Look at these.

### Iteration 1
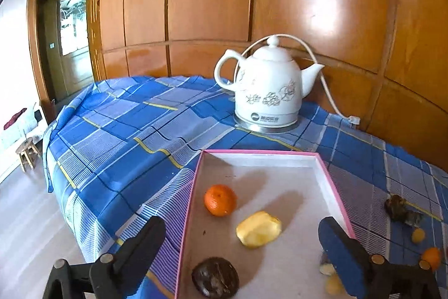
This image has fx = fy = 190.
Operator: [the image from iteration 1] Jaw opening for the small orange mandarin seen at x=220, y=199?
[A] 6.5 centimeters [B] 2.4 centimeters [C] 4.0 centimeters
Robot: C

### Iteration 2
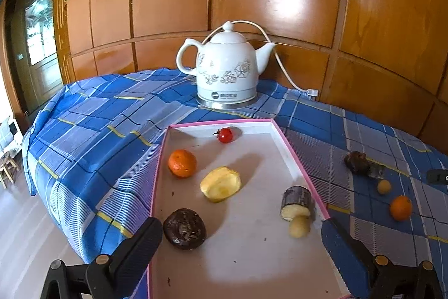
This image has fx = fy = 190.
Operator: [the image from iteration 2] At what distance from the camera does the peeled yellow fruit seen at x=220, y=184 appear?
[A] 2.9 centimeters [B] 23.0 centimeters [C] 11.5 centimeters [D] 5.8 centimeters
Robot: B
